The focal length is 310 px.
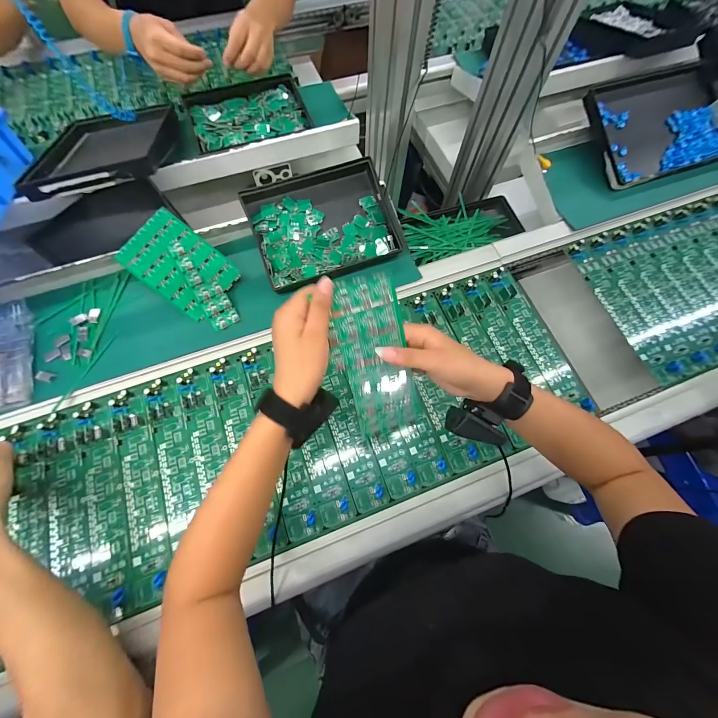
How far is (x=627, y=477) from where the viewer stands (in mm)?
325

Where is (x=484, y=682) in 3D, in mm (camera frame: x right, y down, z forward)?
(117, 300, 289)

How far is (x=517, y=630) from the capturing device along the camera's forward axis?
297 millimetres

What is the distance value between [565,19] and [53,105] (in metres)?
1.04

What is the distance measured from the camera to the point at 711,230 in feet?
2.32

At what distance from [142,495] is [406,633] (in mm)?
398

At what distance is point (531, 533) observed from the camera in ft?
3.85

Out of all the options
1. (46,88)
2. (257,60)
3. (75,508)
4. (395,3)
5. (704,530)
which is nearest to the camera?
(704,530)

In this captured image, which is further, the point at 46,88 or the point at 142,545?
the point at 46,88

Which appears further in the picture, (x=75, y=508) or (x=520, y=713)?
(x=75, y=508)

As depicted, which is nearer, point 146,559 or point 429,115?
point 146,559

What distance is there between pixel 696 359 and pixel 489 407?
1.638ft

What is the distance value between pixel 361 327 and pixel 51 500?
0.51 meters

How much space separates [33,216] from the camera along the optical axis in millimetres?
582

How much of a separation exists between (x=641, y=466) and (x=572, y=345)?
0.43 metres

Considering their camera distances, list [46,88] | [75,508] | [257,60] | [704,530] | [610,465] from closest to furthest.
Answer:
1. [704,530]
2. [610,465]
3. [75,508]
4. [257,60]
5. [46,88]

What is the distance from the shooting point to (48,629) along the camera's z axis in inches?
12.17

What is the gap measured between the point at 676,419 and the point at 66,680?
0.85 metres

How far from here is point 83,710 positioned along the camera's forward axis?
11.69 inches

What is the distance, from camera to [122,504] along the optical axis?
439 millimetres

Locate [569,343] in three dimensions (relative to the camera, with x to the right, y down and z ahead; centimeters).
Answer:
(47.4, -3.6, 70.2)

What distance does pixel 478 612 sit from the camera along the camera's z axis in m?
0.32

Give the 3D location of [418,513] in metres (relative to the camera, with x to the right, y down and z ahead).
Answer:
(0.084, 0.220, 0.445)
